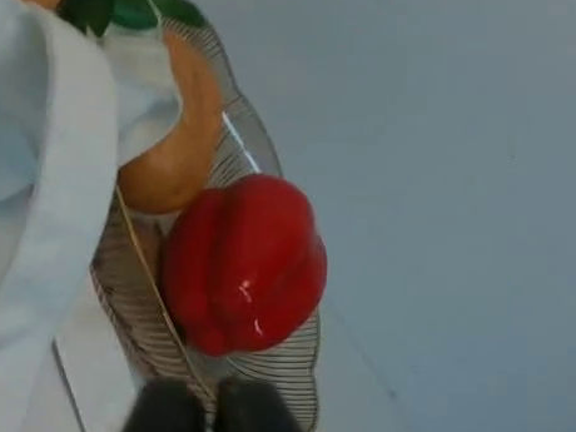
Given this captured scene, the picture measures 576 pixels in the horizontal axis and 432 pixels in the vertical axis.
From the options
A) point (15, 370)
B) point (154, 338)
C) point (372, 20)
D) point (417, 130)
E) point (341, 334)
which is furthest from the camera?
point (341, 334)

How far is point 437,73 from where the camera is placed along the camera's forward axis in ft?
2.247

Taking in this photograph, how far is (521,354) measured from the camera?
89.5 cm

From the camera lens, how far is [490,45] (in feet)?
2.201

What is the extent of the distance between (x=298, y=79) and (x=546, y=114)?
155mm

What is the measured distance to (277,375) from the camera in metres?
0.610

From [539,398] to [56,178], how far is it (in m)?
0.705

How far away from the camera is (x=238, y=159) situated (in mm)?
654

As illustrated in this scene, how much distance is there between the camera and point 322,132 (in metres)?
0.721

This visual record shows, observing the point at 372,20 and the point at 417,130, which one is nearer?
the point at 372,20

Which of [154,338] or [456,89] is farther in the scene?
[456,89]

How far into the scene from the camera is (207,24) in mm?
633

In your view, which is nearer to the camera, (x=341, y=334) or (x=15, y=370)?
(x=15, y=370)

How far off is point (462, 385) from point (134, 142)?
0.551 metres

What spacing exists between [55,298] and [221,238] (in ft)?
0.743

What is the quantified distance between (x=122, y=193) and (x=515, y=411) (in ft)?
1.819

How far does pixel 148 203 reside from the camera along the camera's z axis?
1.624ft

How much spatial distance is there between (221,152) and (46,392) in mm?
255

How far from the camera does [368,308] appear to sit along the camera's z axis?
33.71 inches

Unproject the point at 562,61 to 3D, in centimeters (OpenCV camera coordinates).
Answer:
(16.1, -9.1, 68.1)

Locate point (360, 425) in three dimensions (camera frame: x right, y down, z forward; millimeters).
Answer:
(54, 159, 875)

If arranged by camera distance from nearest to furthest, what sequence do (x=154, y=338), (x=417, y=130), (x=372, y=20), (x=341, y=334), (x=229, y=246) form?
1. (x=154, y=338)
2. (x=229, y=246)
3. (x=372, y=20)
4. (x=417, y=130)
5. (x=341, y=334)

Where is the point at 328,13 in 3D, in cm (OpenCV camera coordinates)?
(2.3, -11.7, 65.1)
